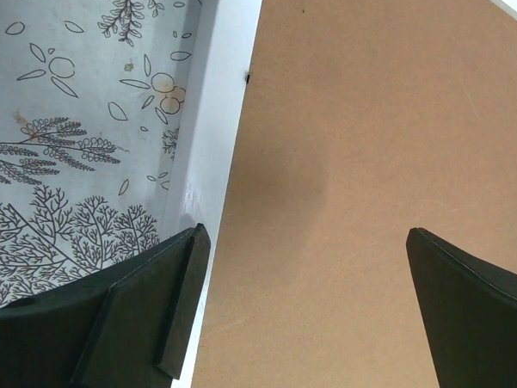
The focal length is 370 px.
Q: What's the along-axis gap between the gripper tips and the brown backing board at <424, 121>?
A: 3.6 in
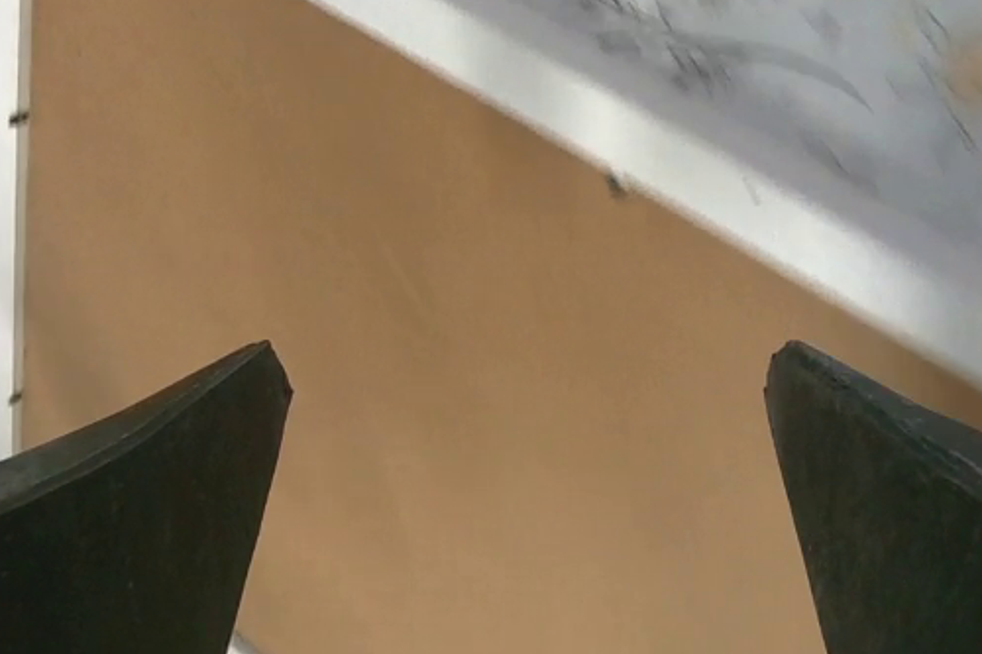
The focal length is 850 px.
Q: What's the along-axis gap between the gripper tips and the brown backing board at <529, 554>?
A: 0.9 in
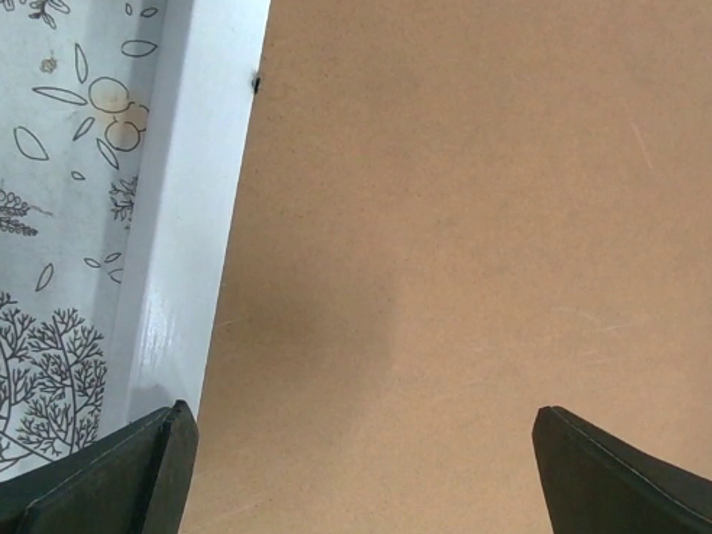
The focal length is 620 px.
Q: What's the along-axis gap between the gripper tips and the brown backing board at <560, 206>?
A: 3.8 in
